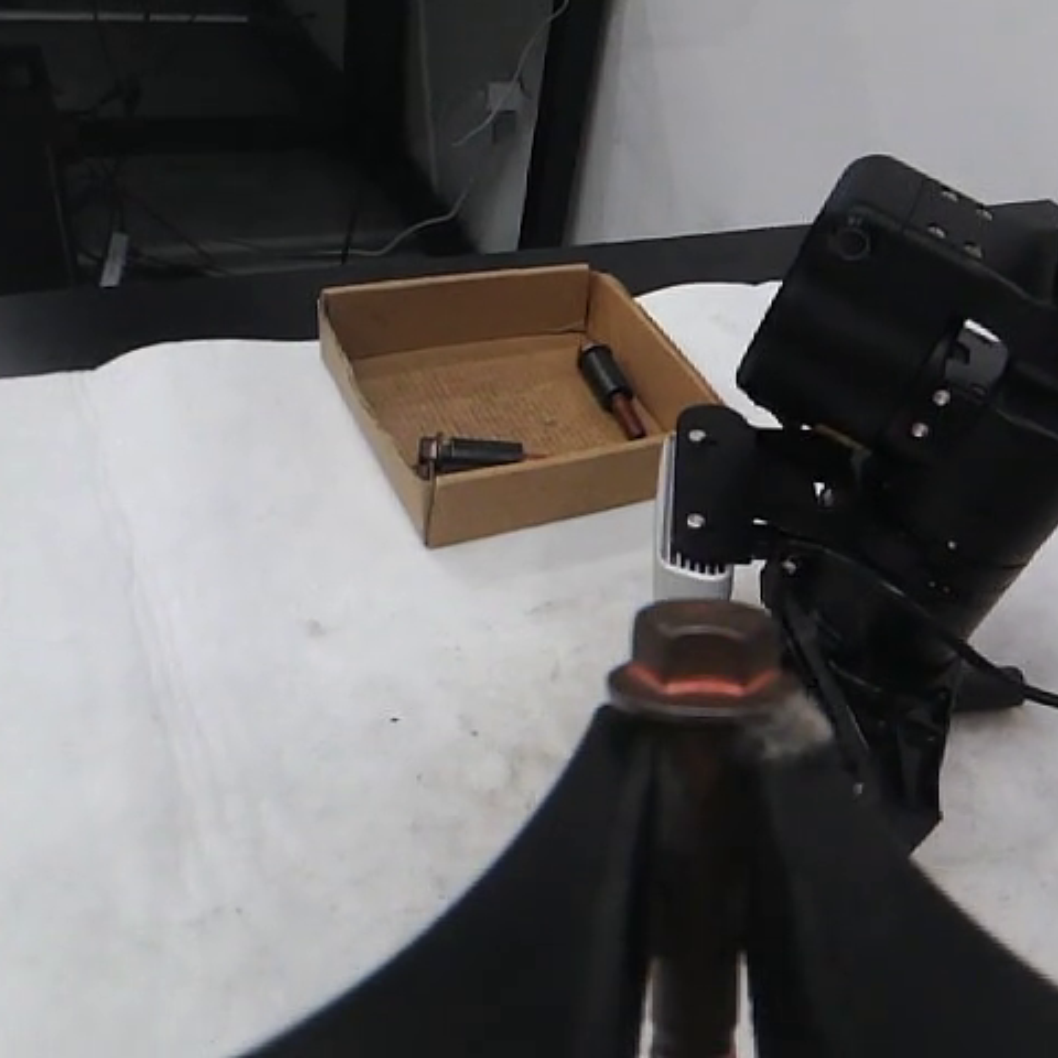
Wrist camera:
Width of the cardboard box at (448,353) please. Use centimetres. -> 16.6 centimetres
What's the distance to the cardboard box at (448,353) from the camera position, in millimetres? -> 586 millimetres
